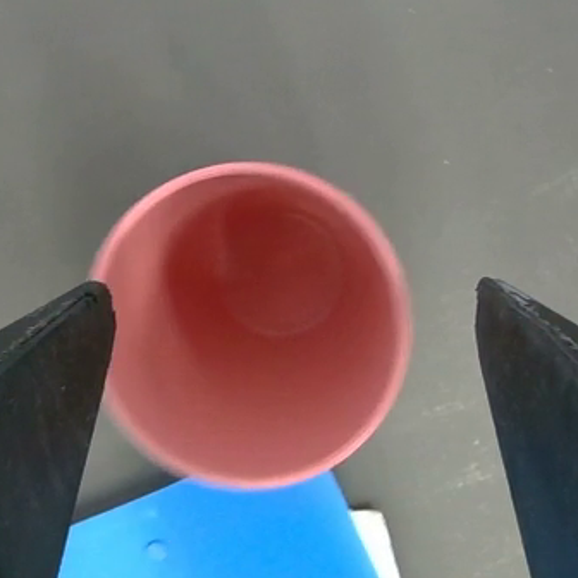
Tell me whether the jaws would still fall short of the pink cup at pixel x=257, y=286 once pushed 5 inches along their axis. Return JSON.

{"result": false}

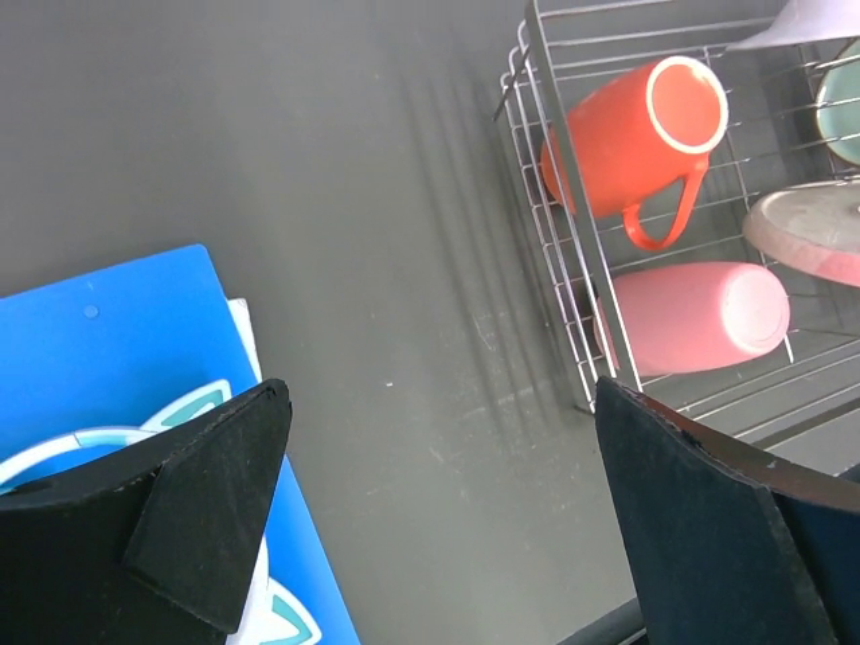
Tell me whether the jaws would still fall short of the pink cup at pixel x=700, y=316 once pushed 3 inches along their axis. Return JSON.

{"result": true}

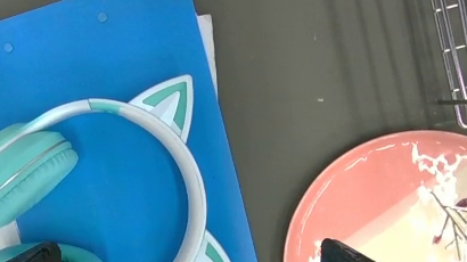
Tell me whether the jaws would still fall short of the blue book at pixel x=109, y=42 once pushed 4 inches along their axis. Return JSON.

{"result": true}

